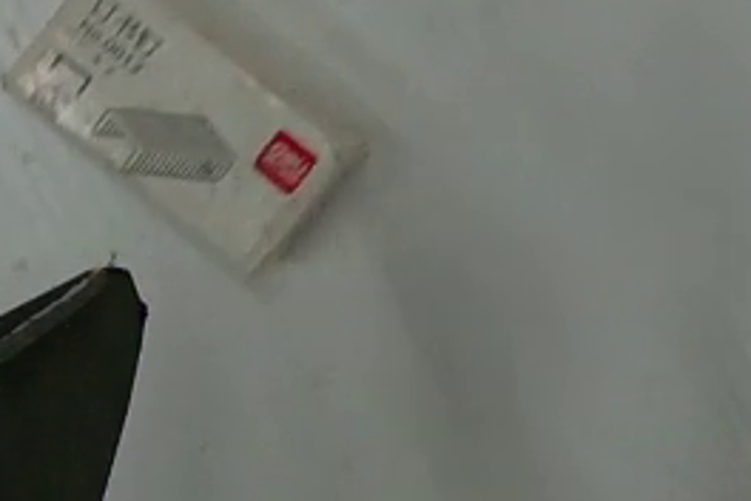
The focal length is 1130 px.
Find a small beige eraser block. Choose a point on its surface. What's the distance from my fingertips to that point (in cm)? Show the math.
Where the fingertips would meet: at (462, 294), depth ≈ 14.9 cm
Small beige eraser block: at (146, 69), depth ≈ 18.7 cm
Ahead = object depth − fingertip depth = 18.7 − 14.9 = 3.8 cm
Right of the fingertips ≈ -5.3 cm
Down from the fingertips ≈ -3.2 cm
Total distance = √(ahead² + right² + down²) = √(3.8² + (-5.3)² + (-3.2)²) = 7.3 cm
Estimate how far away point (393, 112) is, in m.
0.200
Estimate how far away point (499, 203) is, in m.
0.201
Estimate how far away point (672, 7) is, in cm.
19.4
